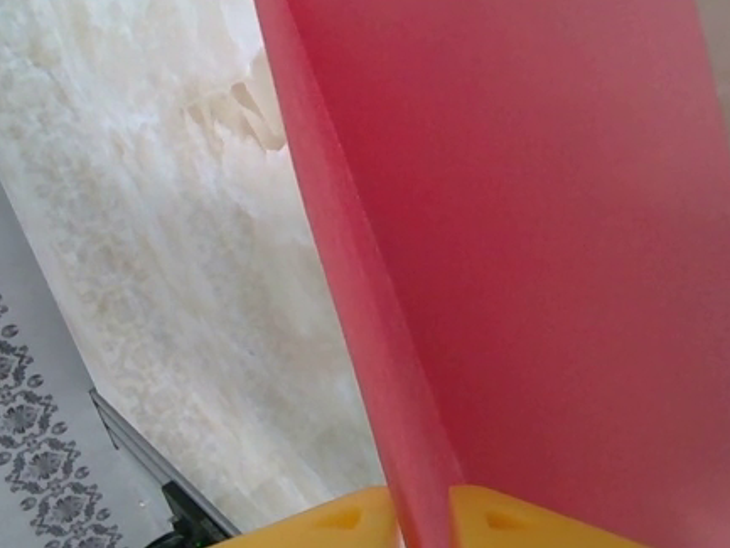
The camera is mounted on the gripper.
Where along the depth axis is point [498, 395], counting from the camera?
Its depth is about 15.1 cm.
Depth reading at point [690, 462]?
I'd say 11.4 cm.
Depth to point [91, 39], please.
About 27.0 cm.
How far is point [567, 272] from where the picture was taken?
Close to 11.9 cm.
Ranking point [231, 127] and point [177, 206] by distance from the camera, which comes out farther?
Point [177, 206] is farther.
